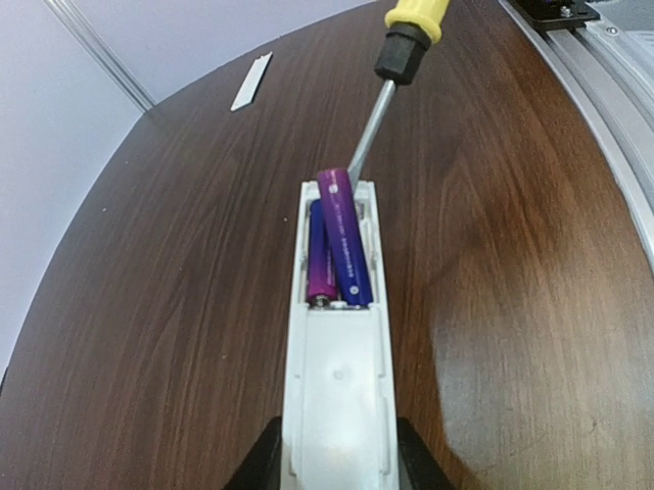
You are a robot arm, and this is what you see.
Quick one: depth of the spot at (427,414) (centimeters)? approximately 12.0 cm
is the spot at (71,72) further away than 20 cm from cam yep
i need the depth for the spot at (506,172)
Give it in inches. approximately 6.5 in
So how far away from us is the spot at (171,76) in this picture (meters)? approximately 0.622 m
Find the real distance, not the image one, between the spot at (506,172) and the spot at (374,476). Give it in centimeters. approximately 15.8 cm
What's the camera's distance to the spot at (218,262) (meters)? approximately 0.225 m
